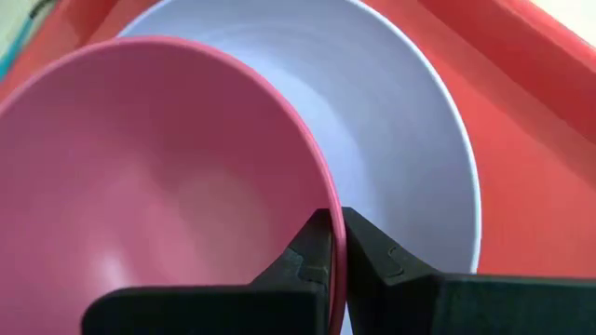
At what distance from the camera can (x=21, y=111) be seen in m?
0.114

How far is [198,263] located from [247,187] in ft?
0.144

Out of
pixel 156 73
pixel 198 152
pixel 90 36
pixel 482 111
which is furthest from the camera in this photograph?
pixel 90 36

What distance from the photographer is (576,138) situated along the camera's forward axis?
14.8 centimetres

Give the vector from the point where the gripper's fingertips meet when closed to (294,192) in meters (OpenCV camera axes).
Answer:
(-0.014, -0.009, 0.010)

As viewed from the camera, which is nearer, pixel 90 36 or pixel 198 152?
pixel 198 152

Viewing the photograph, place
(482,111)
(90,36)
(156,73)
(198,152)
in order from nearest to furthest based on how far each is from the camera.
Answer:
1. (156,73)
2. (198,152)
3. (482,111)
4. (90,36)

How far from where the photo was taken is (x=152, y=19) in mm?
180

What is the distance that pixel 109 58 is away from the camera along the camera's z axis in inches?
4.27

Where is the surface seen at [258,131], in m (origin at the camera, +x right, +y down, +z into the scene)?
(-0.018, -0.014, 0.117)

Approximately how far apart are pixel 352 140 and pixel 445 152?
0.053 m

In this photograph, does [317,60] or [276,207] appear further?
[317,60]

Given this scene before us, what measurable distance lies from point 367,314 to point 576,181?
0.147 m

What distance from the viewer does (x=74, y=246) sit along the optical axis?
135mm

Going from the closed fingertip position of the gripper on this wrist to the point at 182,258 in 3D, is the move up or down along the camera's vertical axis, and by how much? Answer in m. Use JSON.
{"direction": "down", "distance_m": 0.024}

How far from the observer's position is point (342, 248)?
0.083m

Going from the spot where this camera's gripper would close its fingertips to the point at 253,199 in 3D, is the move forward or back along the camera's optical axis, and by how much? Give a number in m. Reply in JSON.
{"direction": "forward", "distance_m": 0.026}

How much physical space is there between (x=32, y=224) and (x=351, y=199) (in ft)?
0.494

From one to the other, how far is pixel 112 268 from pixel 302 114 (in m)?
0.127

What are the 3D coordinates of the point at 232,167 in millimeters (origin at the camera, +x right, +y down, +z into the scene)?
(-32, 0, 136)

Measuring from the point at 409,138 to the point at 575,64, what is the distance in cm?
7.8

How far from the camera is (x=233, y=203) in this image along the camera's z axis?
139mm

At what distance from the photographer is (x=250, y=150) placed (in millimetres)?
126

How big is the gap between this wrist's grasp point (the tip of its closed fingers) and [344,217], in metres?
0.016

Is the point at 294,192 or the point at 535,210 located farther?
the point at 535,210

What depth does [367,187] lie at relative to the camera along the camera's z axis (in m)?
0.170

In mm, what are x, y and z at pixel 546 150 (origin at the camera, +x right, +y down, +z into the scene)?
(123, -9, 152)
